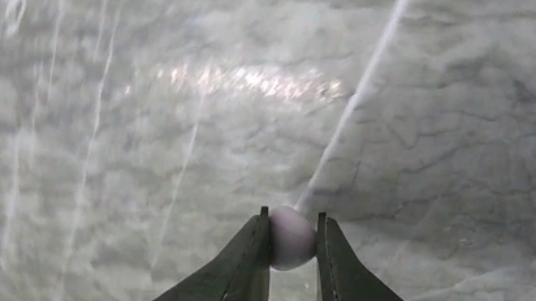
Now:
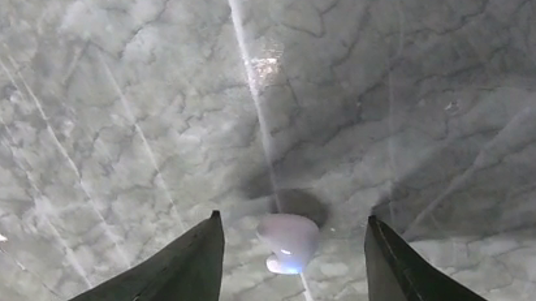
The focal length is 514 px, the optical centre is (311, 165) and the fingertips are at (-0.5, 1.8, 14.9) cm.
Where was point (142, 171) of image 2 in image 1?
[166, 162]
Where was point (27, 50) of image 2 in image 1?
[141, 16]
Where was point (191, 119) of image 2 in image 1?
[252, 147]
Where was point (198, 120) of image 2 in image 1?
[257, 151]
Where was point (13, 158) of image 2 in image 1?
[34, 85]
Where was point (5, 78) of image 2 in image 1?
[95, 23]
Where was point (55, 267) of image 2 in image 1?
out of view
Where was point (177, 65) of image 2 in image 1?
[274, 104]
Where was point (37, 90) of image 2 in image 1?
[119, 49]
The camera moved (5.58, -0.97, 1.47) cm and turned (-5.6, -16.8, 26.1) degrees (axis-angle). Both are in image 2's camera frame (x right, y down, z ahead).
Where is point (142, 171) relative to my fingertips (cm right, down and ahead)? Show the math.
In image 1: (166, 162)
Lens distortion: small
With the camera's turn undone = (166, 162) rotated by (5.6, 16.8, -26.1) degrees = (317, 143)
Shift in x = 317 - 142 = 175 px
Pixels from centre = 317 - 311 = 6 px
Depth = (focal length * move right - pixels from centre * move ahead) / shift = (514 * 5.58 - 6 * 1.47) / 175 = (2868.12 - 8.82) / 175 = 2859.3 / 175 = 16.3 cm
Right of the camera = (x - centre x) * depth / focal length = (142 - 311) * 16.3 / 514 = -5.4 cm
Down from the camera = (y - centre y) * depth / focal length = (171 - 165) * 16.3 / 514 = 0.2 cm
From the fingertips = (right, down, depth) - fingertips = (-5.4, 0.2, 16.3) - (-0.5, 1.8, 14.9) = (-4.9, -1.6, 1.4) cm
Between the fingers? no
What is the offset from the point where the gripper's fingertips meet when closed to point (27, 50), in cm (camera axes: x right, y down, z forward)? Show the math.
In image 1: (141, 16)
Lens distortion: small
With the camera's turn undone = (141, 16) rotated by (5.6, 16.8, -26.1) degrees = (234, 28)
Shift in x = 234 - 27 = 207 px
Pixels from centre = 234 - 311 = -77 px
Depth = (focal length * move right - pixels from centre * move ahead) / shift = (514 * 5.58 - (-77) * 1.47) / 207 = (2868.12 - (-113.19)) / 207 = 2981.31 / 207 = 14.4 cm
Right of the camera = (x - centre x) * depth / focal length = (27 - 311) * 14.4 / 514 = -8.0 cm
Down from the camera = (y - centre y) * depth / focal length = (50 - 165) * 14.4 / 514 = -3.2 cm
From the fingertips = (right, down, depth) - fingertips = (-8.0, -3.2, 14.4) - (-0.5, 1.8, 14.9) = (-7.5, -5.0, -0.5) cm
Between the fingers? no
